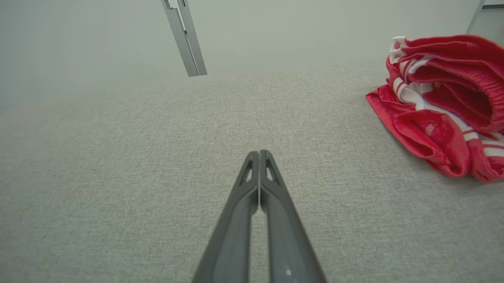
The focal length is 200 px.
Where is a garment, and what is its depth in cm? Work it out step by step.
Position in the image: (438, 103)
Edge pixels: (435, 37), (435, 168)
Size in pixels = 168 - 37 = 131 px
True size: about 11.5 cm
Distance = focal length * true size / size in pixels = 200 * 11.5 / 131 = 17.6 cm
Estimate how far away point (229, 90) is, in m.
0.32
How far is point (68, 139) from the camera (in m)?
0.28
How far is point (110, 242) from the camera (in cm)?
15.7
